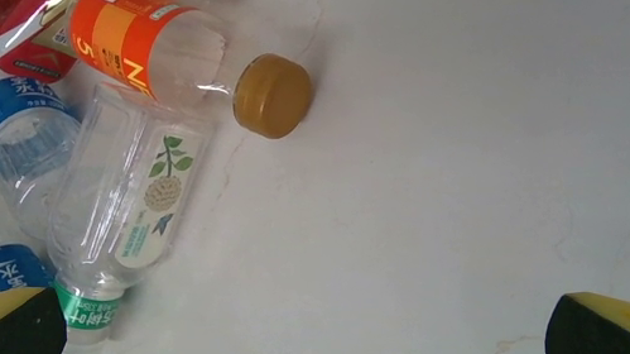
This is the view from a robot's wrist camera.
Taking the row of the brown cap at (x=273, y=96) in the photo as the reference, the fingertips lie below it.
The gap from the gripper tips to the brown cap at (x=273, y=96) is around 6 inches.
